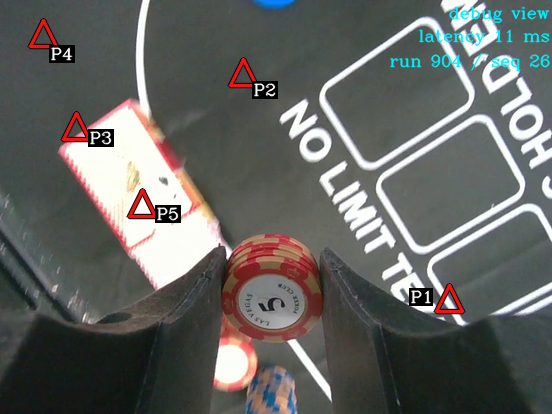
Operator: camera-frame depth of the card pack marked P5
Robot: 24.9 centimetres
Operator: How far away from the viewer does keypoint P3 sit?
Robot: 26.3 centimetres
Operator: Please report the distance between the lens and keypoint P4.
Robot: 25.0 centimetres
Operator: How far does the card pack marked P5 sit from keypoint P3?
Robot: 8.5 centimetres
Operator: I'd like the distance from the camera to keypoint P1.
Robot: 27.2 centimetres
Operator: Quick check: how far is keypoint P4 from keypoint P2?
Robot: 15.3 centimetres
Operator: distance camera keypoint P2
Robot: 24.7 centimetres
